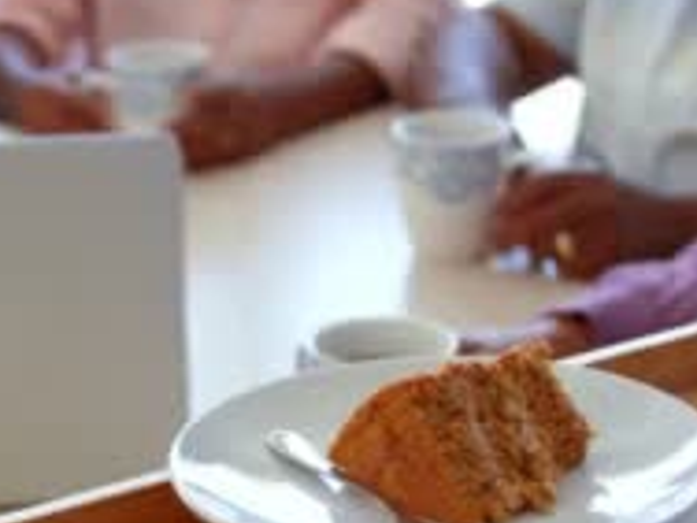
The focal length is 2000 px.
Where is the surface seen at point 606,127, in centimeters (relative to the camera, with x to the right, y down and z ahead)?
(23, -12, 186)

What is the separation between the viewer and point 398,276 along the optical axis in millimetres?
1471

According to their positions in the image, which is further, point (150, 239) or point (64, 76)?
point (64, 76)

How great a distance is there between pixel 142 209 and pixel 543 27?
101 centimetres

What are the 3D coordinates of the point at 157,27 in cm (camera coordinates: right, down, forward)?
(-22, -27, 234)

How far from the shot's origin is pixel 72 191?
1.05 m

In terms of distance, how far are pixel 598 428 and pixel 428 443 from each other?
4.2 inches

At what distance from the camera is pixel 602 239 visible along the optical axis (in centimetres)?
149

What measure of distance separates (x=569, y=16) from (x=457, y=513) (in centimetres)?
127

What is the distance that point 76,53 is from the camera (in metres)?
2.23

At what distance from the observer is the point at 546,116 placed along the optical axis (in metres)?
2.14

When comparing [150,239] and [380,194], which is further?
[380,194]

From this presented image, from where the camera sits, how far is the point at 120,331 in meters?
1.08

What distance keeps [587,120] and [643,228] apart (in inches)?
15.6

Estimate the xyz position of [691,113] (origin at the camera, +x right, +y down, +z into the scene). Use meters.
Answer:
(0.29, -0.13, 1.77)

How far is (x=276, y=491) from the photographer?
2.69ft

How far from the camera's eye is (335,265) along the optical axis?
4.88 feet

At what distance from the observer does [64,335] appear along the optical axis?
108 cm

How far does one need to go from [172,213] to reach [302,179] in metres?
0.63

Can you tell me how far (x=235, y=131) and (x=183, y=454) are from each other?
0.92m
